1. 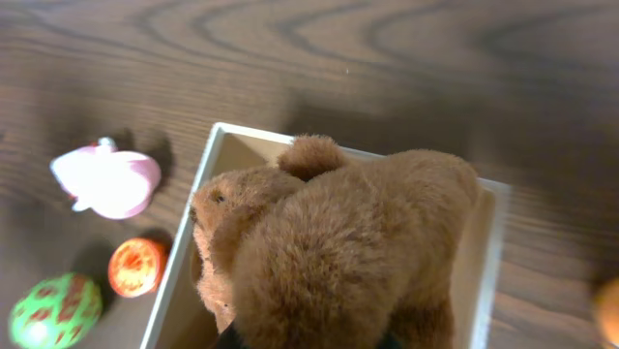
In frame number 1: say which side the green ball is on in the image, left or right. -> Left
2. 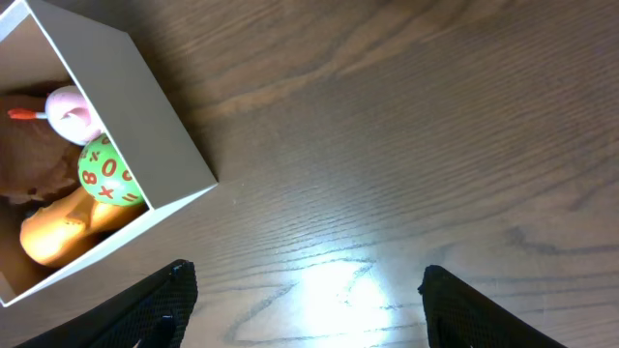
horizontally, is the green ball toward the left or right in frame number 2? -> Left
